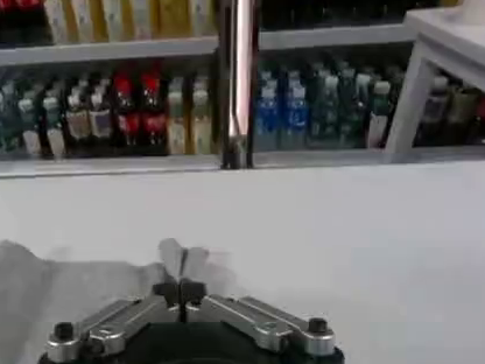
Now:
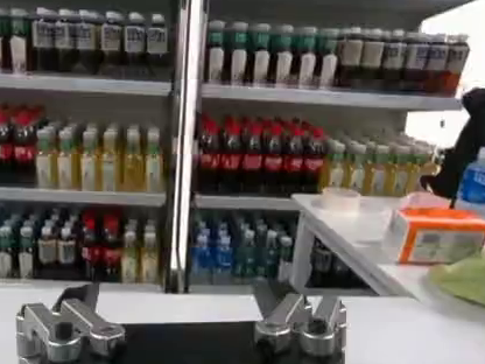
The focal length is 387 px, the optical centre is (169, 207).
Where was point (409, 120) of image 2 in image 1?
out of view
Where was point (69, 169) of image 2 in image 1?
[88, 13]
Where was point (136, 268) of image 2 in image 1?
[186, 137]
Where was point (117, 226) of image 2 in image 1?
[158, 87]
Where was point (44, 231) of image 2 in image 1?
[72, 101]
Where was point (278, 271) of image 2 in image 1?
[368, 128]
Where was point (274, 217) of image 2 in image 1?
[363, 58]
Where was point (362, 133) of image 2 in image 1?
out of view
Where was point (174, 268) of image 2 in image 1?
[233, 135]
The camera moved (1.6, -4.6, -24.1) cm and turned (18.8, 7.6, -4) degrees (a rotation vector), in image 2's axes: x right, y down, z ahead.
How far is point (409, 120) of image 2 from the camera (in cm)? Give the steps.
Same point in image 1: out of view, so can't triangulate
Estimated depth ≈ 159.5 cm
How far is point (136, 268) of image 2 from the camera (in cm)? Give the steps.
Same point in image 1: (186, 137)
Lens distortion: small
Corrected for the turn = (186, 137) rotated by (-18.8, -7.6, 4) degrees = (135, 265)
Shift in y = 265 - 268 = -3 px, too small to triangulate
Estimated depth ≈ 136.1 cm
